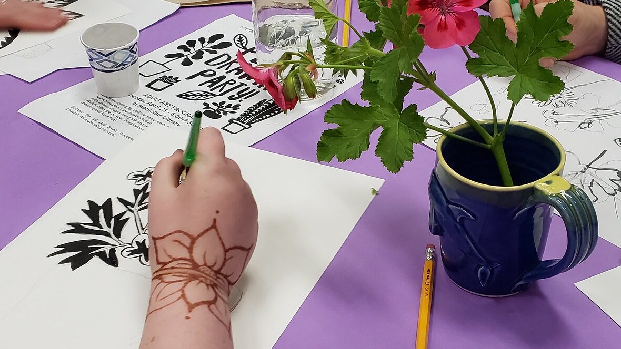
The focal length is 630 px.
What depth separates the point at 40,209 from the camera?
0.66m

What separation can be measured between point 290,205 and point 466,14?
0.82 ft

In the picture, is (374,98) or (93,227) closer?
(374,98)

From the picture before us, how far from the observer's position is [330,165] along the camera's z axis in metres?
0.69

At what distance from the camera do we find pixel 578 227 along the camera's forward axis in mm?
428

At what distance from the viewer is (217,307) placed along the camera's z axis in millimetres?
516

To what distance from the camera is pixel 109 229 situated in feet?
2.06

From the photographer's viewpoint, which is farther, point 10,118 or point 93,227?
point 10,118

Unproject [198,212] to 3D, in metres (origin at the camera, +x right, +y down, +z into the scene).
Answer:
(-0.09, 0.03, 0.55)

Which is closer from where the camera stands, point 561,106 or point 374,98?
point 374,98

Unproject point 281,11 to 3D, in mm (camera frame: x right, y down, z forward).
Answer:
(-38, -226, 885)

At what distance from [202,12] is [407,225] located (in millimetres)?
566

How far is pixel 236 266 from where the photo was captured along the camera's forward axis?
1.80 feet

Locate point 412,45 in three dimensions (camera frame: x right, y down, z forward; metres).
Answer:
(0.08, -0.10, 0.46)

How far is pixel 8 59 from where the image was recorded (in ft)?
2.95

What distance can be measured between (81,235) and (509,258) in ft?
1.29

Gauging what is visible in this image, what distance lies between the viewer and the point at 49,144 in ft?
2.43

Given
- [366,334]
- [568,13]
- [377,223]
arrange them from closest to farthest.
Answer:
1. [568,13]
2. [366,334]
3. [377,223]

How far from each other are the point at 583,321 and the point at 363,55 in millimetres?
291

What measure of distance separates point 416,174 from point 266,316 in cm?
24

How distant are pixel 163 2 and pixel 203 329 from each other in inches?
26.5

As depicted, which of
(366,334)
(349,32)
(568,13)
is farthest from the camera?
(349,32)

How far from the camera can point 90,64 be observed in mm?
842
